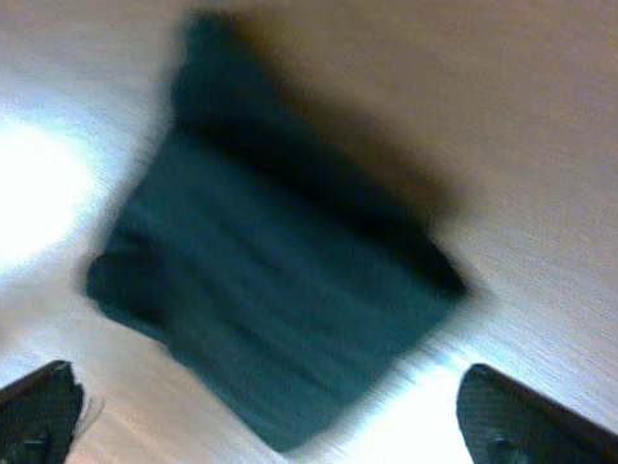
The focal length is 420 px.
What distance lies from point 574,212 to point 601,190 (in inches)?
0.52

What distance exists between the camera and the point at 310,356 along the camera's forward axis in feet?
0.617

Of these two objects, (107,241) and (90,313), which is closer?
(107,241)

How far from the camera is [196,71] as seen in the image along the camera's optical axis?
0.216 metres

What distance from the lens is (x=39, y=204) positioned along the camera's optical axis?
263 millimetres

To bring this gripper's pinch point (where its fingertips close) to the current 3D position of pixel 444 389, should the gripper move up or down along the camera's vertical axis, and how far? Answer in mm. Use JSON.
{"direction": "down", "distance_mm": 50}

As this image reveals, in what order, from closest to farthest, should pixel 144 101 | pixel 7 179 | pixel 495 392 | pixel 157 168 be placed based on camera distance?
pixel 495 392 < pixel 157 168 < pixel 144 101 < pixel 7 179

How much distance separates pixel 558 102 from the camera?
18.8 centimetres

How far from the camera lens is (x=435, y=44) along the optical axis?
0.192 m

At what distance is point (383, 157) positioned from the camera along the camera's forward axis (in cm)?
20.9

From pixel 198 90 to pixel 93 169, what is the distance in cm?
8.9

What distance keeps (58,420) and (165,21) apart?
8.03 inches

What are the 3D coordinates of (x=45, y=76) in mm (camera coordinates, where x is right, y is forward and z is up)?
(-161, 239, 95)

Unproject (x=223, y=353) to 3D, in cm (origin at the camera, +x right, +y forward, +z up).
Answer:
(-4.2, 20.2, -6.0)

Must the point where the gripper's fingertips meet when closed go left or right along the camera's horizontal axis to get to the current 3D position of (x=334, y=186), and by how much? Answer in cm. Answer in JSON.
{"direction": "right", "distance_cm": 2.2}

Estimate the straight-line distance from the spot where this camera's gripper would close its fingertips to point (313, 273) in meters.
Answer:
0.087

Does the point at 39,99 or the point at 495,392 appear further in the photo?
the point at 39,99

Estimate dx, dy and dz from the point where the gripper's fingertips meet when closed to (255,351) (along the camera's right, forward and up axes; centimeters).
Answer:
(-1.6, 10.2, -2.2)

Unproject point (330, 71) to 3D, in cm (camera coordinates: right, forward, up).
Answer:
(1.0, 20.4, 7.8)

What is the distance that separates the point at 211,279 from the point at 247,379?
52 millimetres

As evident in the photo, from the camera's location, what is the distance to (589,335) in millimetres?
208

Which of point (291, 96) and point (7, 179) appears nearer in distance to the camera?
point (291, 96)

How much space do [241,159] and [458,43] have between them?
0.110 metres

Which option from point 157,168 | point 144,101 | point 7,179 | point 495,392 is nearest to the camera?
point 495,392

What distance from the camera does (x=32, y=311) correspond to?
288 millimetres

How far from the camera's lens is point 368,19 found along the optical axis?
19.5 cm

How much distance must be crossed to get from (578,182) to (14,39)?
317 millimetres
